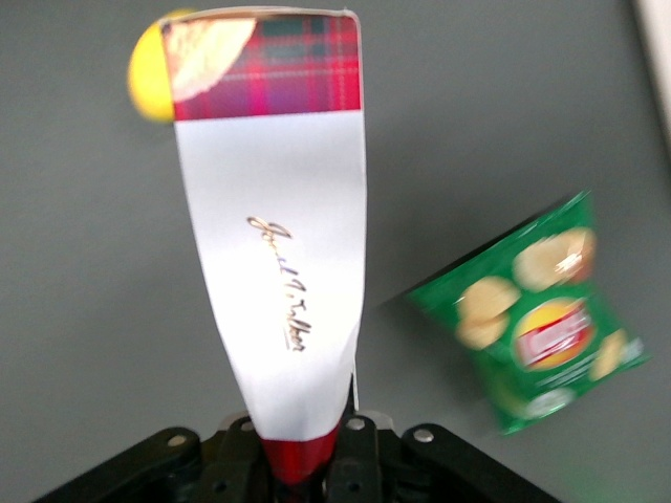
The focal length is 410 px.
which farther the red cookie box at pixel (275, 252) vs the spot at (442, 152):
The spot at (442, 152).
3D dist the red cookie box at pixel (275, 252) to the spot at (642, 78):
42.4 cm.
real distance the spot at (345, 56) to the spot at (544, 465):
52.6 cm.
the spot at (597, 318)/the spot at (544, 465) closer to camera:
The spot at (597, 318).
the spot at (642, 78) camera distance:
36.2 cm.
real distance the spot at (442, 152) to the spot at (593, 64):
15.2 cm.
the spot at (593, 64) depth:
35.5 cm.
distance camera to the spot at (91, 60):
31.4 cm.
